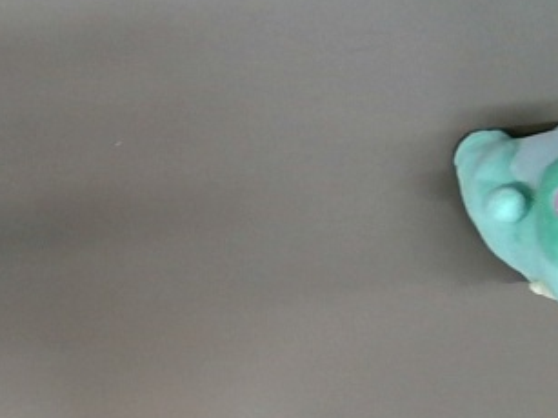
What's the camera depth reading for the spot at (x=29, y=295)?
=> The camera is 54.5 centimetres from the spot at (x=29, y=295).
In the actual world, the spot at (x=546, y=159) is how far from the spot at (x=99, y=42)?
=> ~29.5 centimetres
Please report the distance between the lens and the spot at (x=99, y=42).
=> Depth: 48.4 centimetres.
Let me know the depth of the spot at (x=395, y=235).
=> 55.6 centimetres.
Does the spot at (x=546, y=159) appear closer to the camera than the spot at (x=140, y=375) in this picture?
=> Yes
